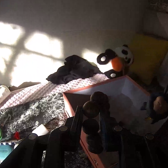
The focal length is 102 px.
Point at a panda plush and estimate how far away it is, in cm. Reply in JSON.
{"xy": [114, 62], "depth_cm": 63.1}
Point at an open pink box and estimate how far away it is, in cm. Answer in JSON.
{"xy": [106, 84], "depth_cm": 45.6}
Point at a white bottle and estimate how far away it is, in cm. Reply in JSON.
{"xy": [40, 129], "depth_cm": 32.1}
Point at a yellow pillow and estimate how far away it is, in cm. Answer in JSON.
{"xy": [149, 57], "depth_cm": 63.5}
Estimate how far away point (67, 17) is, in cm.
54.0
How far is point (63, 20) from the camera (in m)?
0.541
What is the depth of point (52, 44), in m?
0.597
